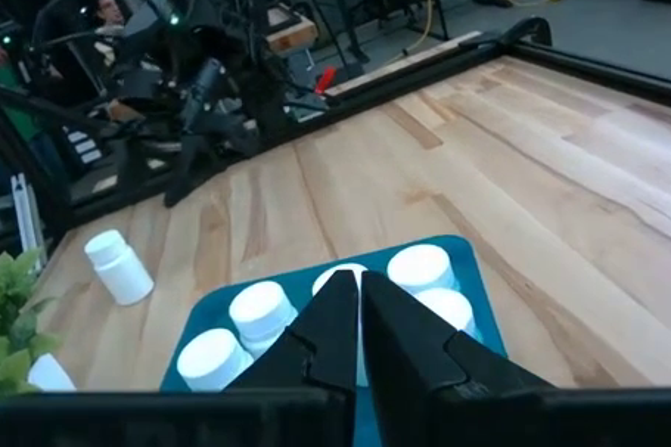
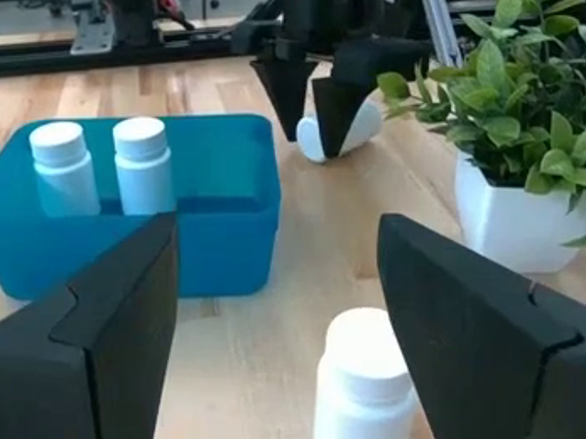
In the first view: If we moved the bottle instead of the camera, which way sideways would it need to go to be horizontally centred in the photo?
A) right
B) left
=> A
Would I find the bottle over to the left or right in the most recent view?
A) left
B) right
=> A
